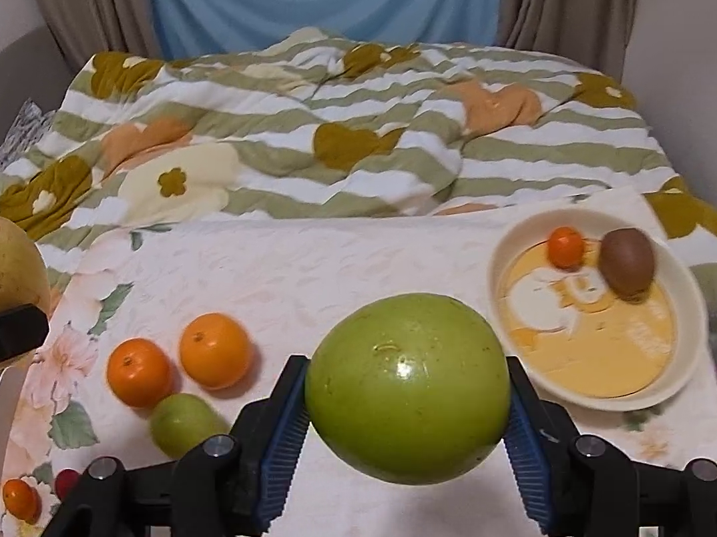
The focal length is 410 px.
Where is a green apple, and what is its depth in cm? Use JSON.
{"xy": [407, 387], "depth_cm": 9.1}
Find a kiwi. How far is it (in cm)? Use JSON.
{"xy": [627, 261], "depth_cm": 31.0}
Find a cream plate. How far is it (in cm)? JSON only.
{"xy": [684, 314], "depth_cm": 29.5}
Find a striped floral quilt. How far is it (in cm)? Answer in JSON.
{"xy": [348, 142], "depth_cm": 75.0}
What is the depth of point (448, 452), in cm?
9.0
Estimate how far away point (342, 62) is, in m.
1.045
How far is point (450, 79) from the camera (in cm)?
93.8
